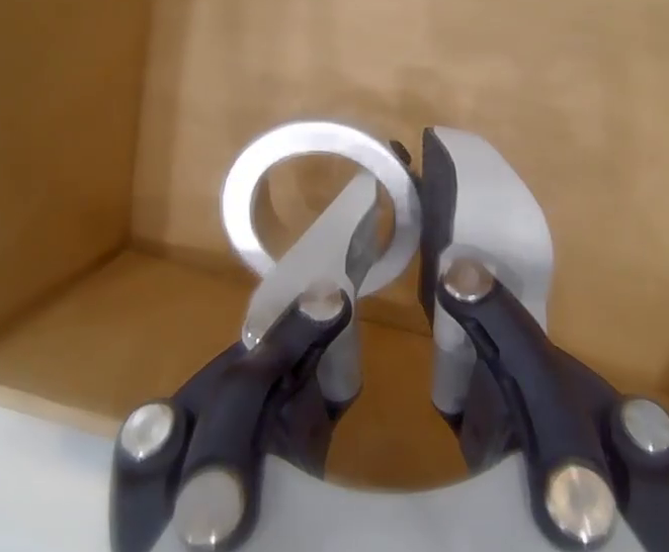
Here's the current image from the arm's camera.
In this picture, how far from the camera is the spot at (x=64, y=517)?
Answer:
0.262 m
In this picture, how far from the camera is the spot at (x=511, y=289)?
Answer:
0.092 m
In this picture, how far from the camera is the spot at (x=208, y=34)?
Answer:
0.141 m
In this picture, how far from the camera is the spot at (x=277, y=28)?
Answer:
0.136 m
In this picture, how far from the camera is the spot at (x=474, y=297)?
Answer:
0.083 m
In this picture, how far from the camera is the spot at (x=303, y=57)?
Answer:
0.139 m
